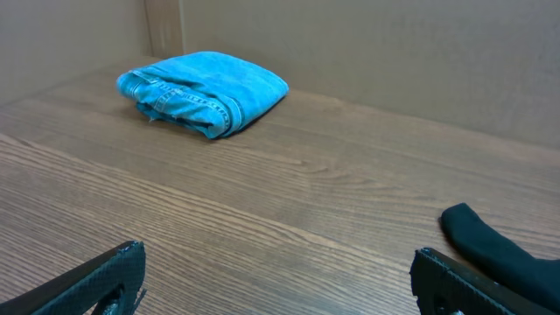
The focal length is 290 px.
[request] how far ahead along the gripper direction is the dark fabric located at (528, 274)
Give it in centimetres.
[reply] 12.6
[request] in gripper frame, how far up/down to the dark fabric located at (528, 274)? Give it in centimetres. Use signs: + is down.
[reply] 15.0
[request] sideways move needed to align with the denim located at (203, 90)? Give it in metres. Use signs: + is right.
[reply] -0.118
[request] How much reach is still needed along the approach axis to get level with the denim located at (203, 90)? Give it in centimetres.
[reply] 35.8
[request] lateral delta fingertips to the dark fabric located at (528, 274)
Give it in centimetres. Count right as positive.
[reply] 24.1
